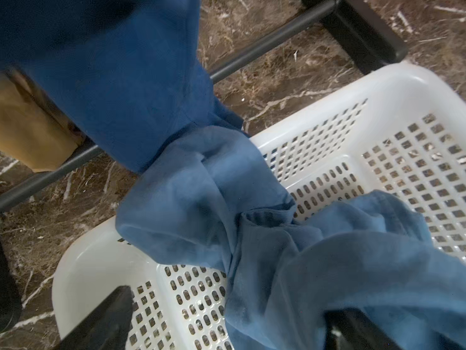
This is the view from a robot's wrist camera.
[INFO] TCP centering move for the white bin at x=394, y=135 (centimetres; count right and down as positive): (17, -3)
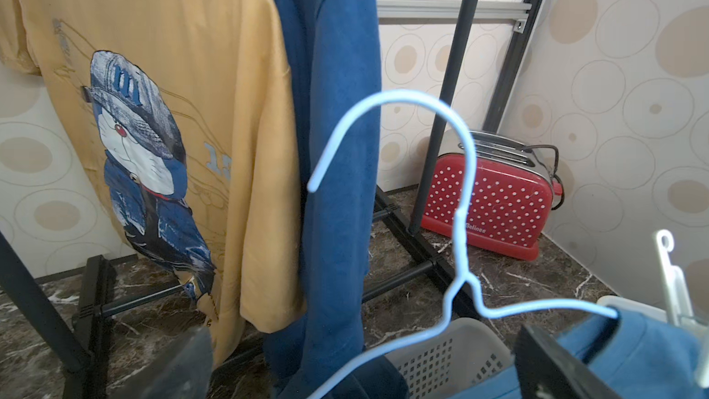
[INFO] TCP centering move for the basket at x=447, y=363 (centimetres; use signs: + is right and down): (12, 34)
